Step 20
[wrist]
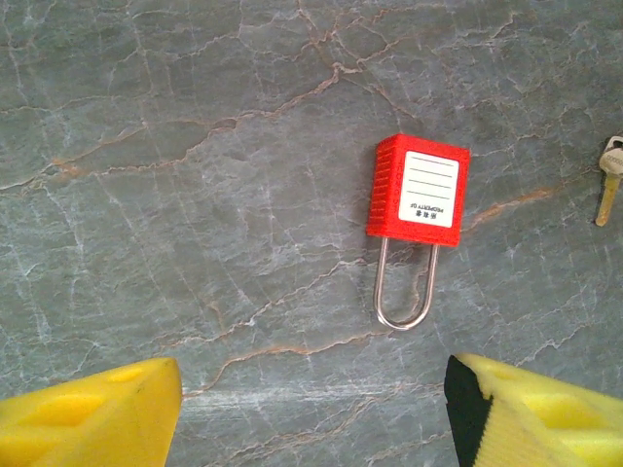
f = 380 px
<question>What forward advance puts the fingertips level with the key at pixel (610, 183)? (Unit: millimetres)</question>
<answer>about 145 mm</answer>
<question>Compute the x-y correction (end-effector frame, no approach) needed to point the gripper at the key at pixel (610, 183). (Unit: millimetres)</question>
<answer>174 mm to the right and 3 mm up</answer>
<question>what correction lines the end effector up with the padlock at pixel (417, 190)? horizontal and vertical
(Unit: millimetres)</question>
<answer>46 mm to the right and 17 mm up</answer>
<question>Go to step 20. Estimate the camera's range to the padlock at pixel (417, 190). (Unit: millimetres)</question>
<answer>about 167 mm</answer>
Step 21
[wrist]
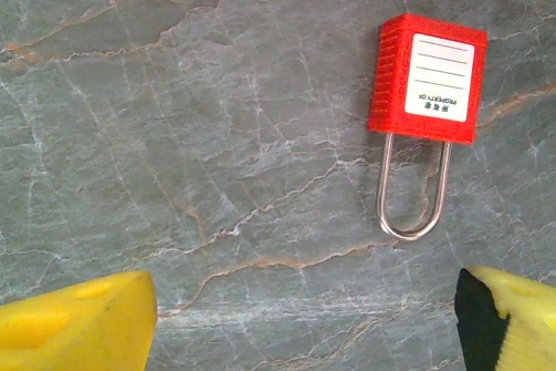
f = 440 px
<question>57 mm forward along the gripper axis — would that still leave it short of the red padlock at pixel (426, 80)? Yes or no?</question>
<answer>yes</answer>
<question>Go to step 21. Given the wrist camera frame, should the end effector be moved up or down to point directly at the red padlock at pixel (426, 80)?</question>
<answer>up</answer>
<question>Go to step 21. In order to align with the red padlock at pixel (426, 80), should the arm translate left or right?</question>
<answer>right</answer>
